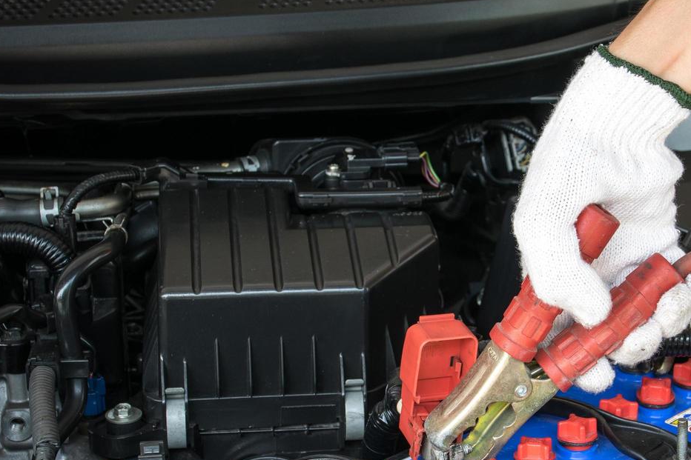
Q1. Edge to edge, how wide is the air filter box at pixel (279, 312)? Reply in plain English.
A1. Width-wise, the air filter box at pixel (279, 312) comes in at 196 mm.

